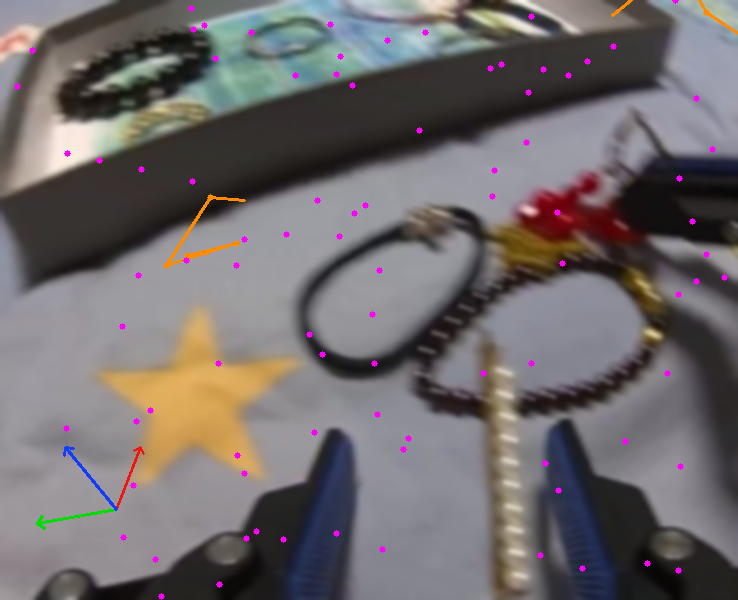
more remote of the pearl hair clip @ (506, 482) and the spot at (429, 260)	The spot at (429, 260)
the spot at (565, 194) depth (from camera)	6.5 in
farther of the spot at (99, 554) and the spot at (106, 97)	The spot at (106, 97)
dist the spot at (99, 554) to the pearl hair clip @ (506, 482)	4.0 in
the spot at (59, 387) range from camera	5.6 in
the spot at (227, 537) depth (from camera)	3.2 in
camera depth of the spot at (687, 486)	4.8 in
